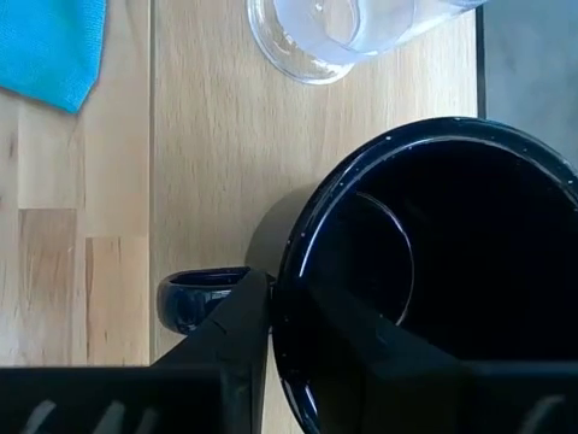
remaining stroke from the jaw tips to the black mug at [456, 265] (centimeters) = 3.2
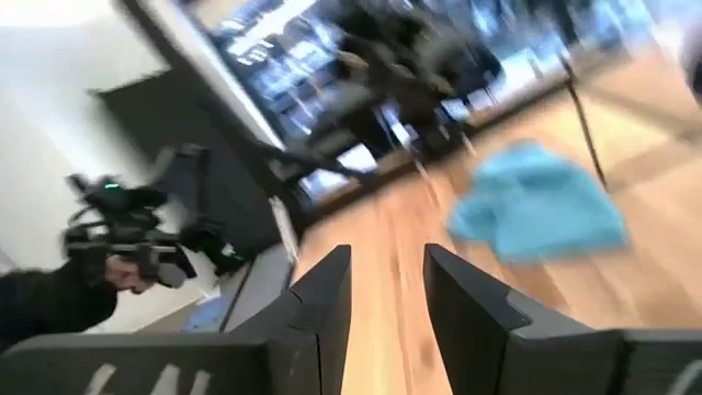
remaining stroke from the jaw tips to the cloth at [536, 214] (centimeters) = 31.8
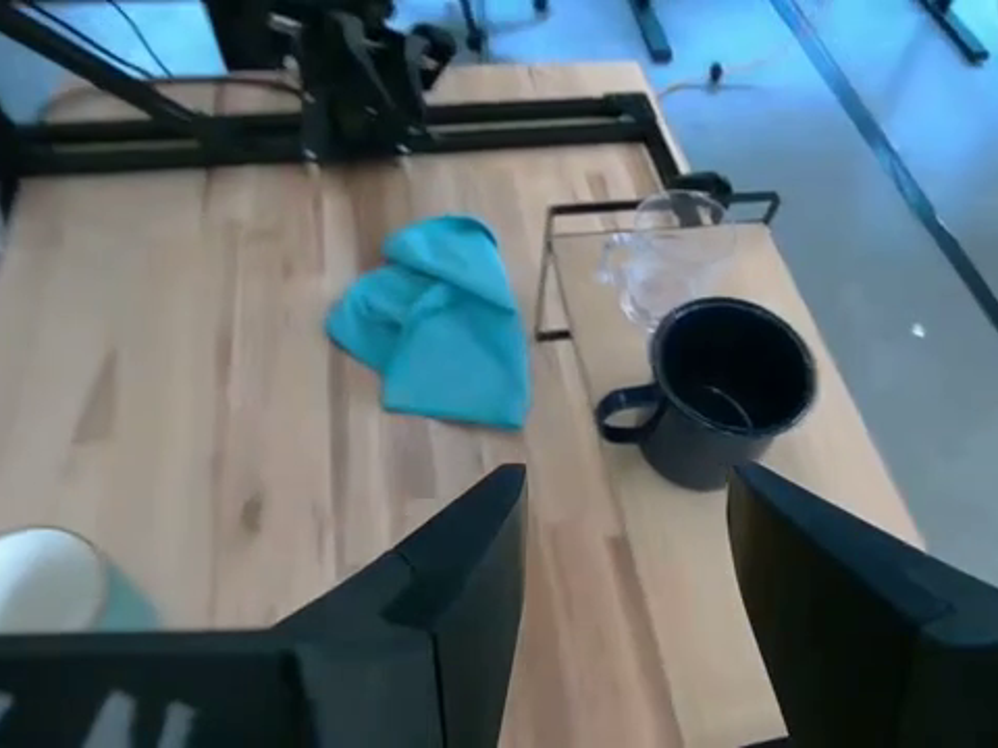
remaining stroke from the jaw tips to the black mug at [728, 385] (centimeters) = 34.0
